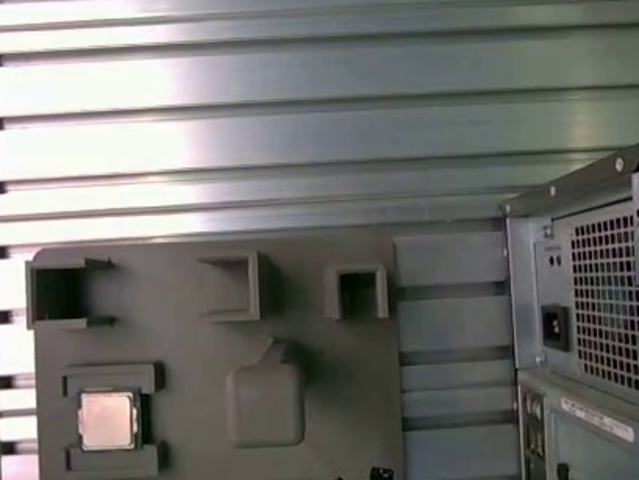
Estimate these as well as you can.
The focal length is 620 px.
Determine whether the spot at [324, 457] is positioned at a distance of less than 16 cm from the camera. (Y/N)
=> N
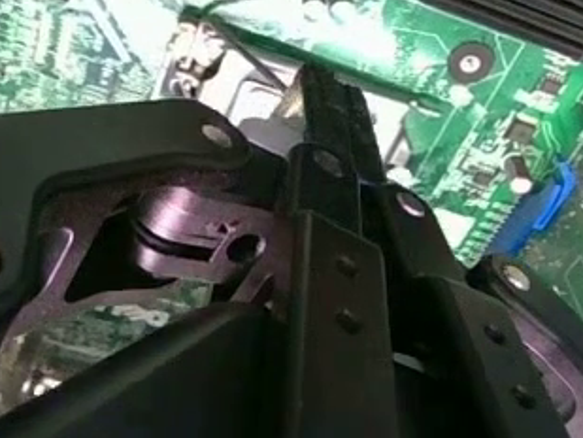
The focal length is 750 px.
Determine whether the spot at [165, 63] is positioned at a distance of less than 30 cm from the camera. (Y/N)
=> Y
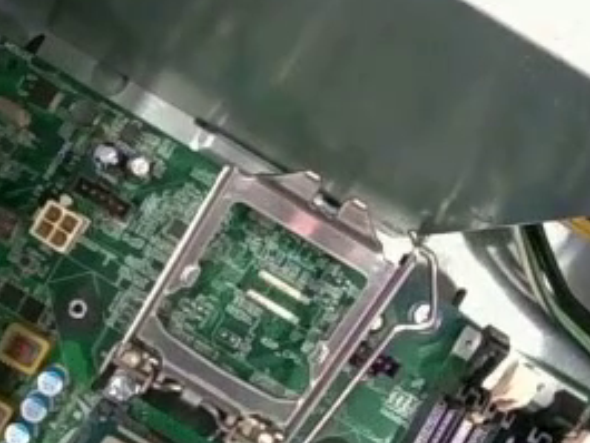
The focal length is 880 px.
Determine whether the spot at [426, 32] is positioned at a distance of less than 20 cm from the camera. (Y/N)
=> Y
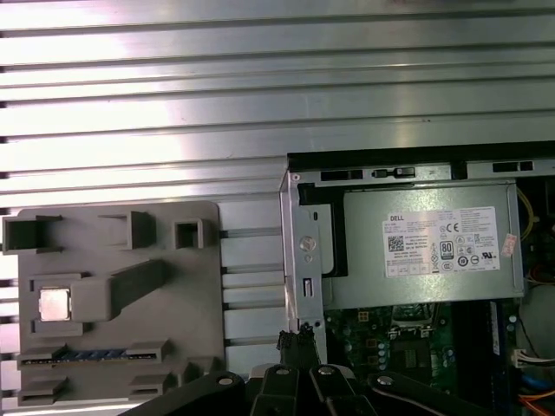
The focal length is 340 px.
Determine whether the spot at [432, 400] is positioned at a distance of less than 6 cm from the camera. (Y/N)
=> N
